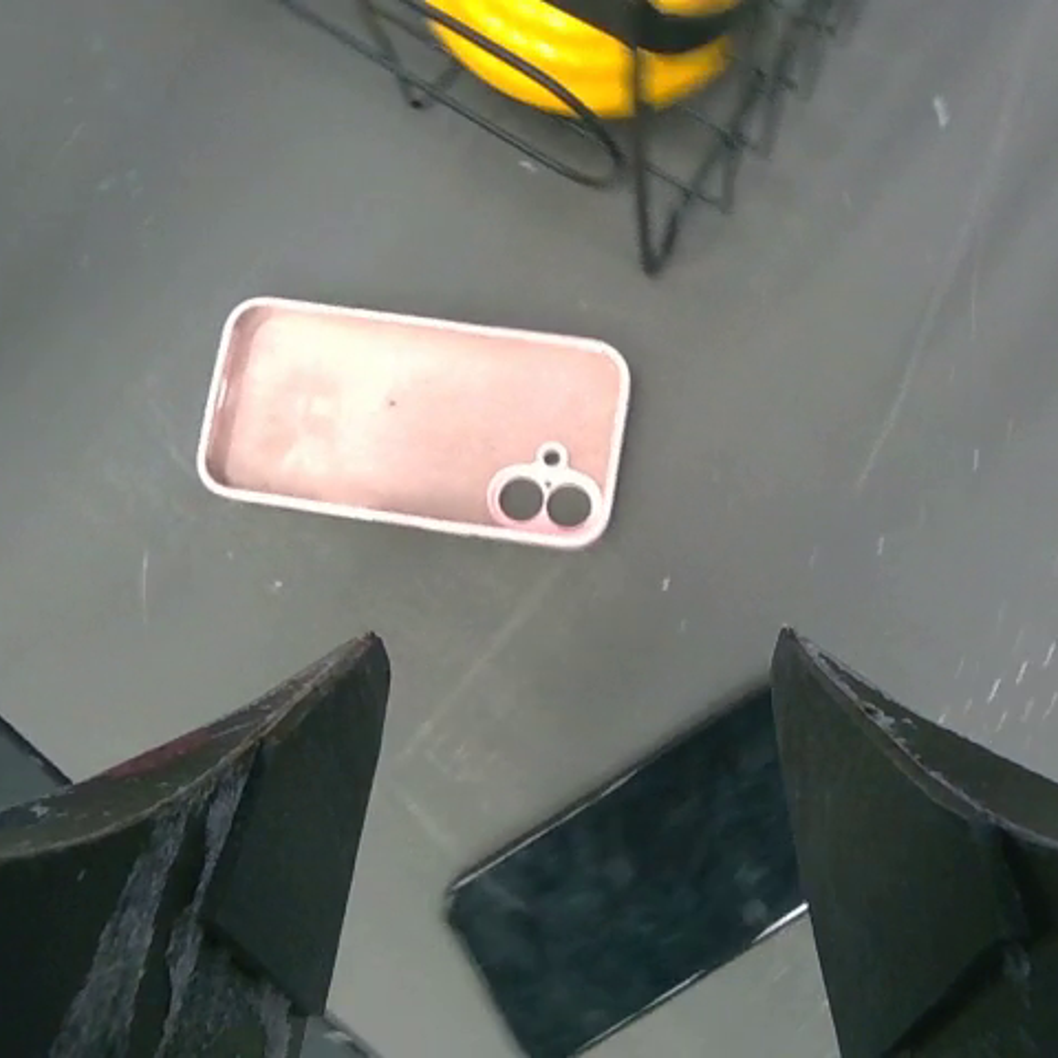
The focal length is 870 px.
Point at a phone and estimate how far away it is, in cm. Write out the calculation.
Pixel: (662, 876)
Edges: (596, 791), (709, 972)
Span in the image = sqrt((709 - 596)^2 + (972 - 791)^2) = 213 px
Real span ≈ 7.0 cm
Depth = focal length * real span / span in the image = 870 * 7.0 / 213 = 28.6 cm
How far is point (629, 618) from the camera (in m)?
0.311
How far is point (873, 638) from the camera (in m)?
0.307
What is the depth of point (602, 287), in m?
0.325
